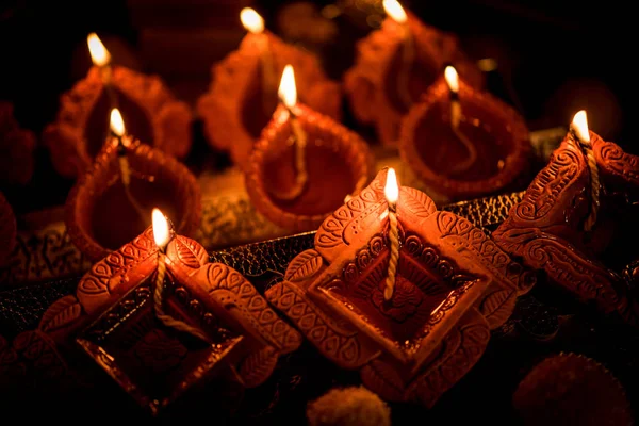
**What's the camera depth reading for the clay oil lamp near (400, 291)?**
316 mm

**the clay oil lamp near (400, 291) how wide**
82 mm

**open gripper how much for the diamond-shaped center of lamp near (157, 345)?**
59 mm

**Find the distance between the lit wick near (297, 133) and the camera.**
365 mm

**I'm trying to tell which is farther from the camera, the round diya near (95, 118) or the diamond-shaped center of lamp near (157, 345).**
the round diya

